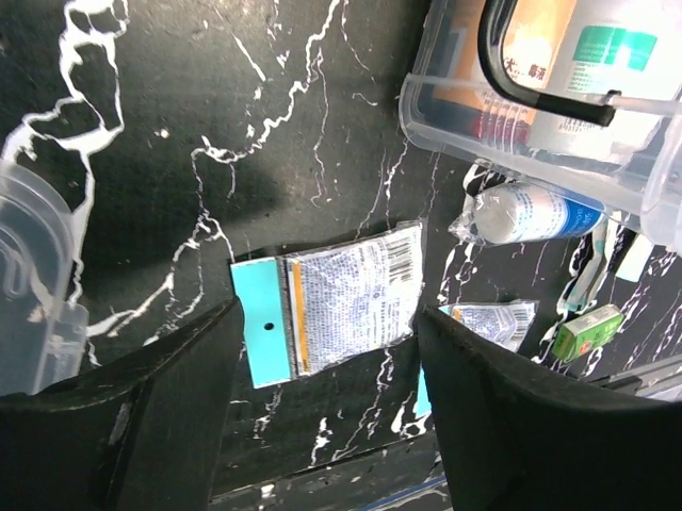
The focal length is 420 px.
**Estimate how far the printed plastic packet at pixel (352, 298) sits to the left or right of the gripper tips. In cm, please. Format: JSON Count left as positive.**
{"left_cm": -1.1}

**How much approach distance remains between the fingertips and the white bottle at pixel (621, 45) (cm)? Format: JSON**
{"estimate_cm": 10.3}

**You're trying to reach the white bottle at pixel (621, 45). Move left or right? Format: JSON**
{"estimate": "right"}

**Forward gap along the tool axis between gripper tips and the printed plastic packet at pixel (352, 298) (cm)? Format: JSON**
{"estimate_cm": 3.7}

